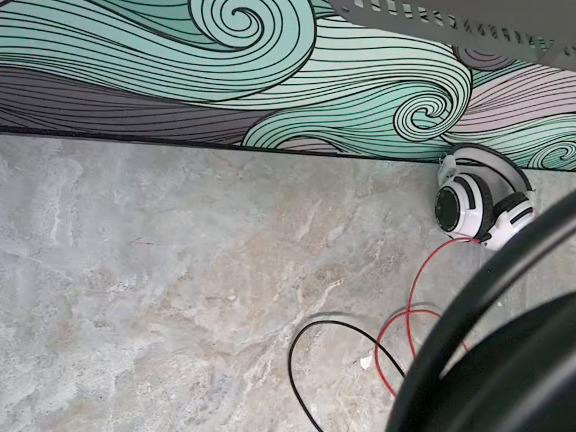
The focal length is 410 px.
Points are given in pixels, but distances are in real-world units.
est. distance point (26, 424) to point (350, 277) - 379 mm
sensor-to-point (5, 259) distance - 544 mm
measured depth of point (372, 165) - 684 mm
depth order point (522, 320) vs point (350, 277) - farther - point (350, 277)
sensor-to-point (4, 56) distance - 554 mm
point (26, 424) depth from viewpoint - 471 mm
